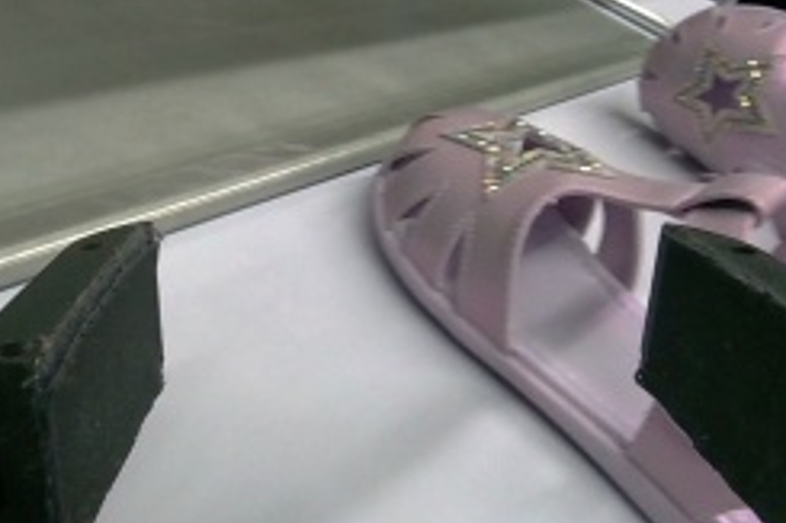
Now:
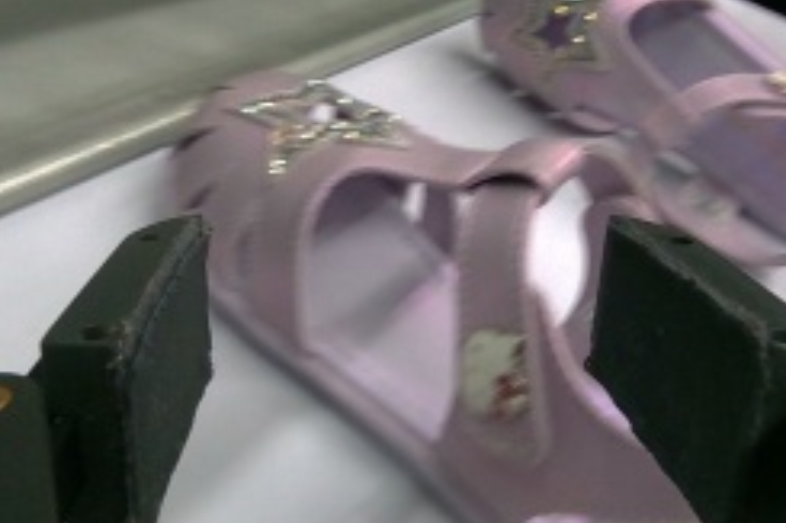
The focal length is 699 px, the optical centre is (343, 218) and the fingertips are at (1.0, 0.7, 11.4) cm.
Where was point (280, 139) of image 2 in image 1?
[494, 162]
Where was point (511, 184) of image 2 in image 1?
[724, 208]
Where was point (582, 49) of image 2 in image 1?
[748, 113]
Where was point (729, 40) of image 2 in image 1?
out of view
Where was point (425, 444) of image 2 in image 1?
[618, 443]
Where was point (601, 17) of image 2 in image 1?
[769, 84]
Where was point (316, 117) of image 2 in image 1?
[518, 147]
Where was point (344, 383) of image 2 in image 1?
[542, 381]
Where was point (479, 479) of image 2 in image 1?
[670, 479]
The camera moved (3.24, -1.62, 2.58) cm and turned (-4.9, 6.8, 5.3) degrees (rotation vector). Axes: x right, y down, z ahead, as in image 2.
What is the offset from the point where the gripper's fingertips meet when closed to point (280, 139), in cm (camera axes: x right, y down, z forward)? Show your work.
Same point in image 1: (494, 162)
Lens distortion: small
Without the rotation = (494, 162) rotated by (4.9, -6.8, -5.3) degrees = (402, 93)
Parallax in x = 402 - 280 = 122 px
Pixels from centre = 402 - 343 = 59 px
Depth = (focal length × move right - pixels from centre × move ahead) / parallax = (699 × 3.24 - 59 × 2.58) / 122 = (2264.76 - 152.22) / 122 = 2112.54 / 122 = 17.3 cm
Right of the camera = (x - centre x) × depth / focal length = (280 - 343) × 17.3 / 699 = -1.6 cm
Down from the camera = (y - centre y) × depth / focal length = (139 - 218) × 17.3 / 699 = -2.0 cm
From the fingertips = (right, down, depth) - fingertips = (-1.6, -2.0, 17.3) - (1.0, 0.7, 11.4) = (-2.6, -2.7, 5.9) cm
Between the fingers? no
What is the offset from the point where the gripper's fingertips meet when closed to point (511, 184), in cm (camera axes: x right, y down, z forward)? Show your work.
Same point in image 1: (724, 208)
Lens distortion: small
Without the rotation = (724, 208) rotated by (4.9, -6.8, -5.3) degrees = (620, 120)
Parallax in x = 620 - 511 = 109 px
Pixels from centre = 620 - 343 = 277 px
Depth = (focal length × move right - pixels from centre × move ahead) / parallax = (699 × 3.24 - 277 × 2.58) / 109 = (2264.76 - 714.66) / 109 = 1550.1 / 109 = 14.2 cm
Right of the camera = (x - centre x) × depth / focal length = (511 - 343) × 14.2 / 699 = 3.4 cm
Down from the camera = (y - centre y) × depth / focal length = (184 - 218) × 14.2 / 699 = -0.7 cm
From the fingertips = (right, down, depth) - fingertips = (3.4, -0.7, 14.2) - (1.0, 0.7, 11.4) = (2.4, -1.4, 2.8) cm
Between the fingers? no
